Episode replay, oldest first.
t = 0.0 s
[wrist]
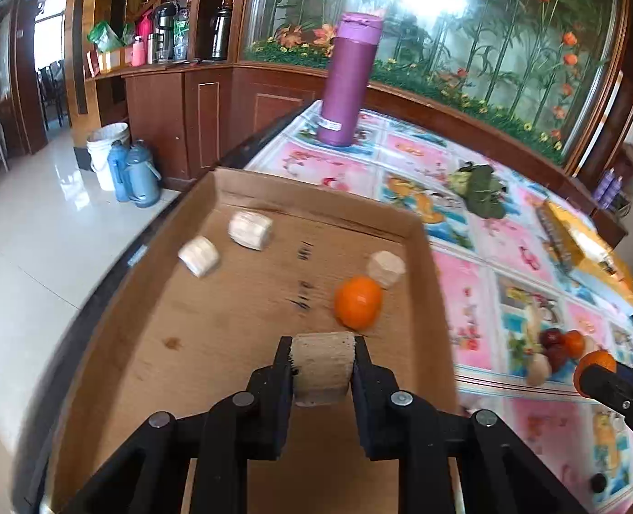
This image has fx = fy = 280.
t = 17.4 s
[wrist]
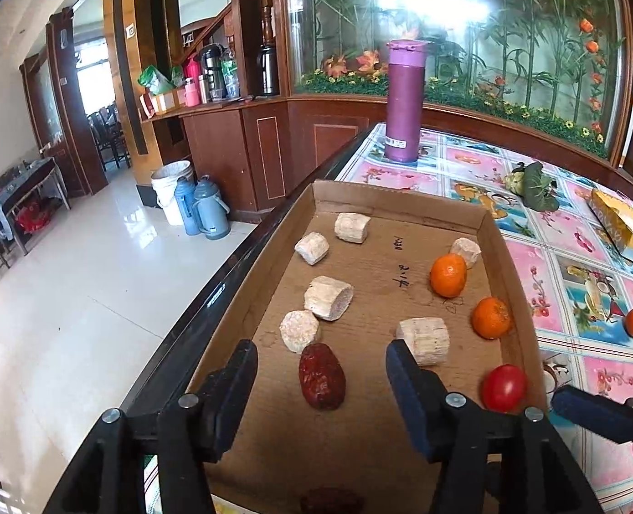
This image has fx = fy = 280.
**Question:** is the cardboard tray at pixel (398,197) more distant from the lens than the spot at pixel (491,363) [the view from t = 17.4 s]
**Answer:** Yes.

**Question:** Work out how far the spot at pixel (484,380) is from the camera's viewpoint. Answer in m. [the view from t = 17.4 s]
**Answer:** 0.157

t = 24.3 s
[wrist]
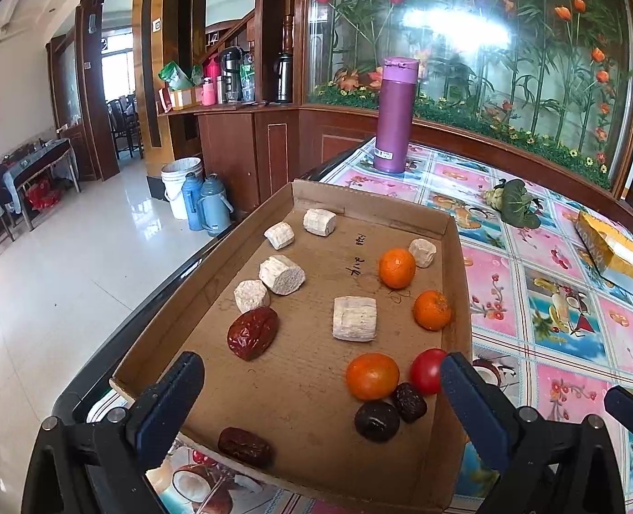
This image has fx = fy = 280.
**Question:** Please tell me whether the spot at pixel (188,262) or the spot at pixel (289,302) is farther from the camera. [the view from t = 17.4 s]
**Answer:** spot at pixel (188,262)

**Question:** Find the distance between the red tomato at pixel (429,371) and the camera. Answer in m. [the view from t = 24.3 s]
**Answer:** 0.155

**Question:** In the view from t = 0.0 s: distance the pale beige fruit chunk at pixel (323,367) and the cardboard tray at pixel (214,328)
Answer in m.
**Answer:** 0.100

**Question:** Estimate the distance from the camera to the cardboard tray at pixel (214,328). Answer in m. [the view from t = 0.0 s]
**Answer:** 0.175

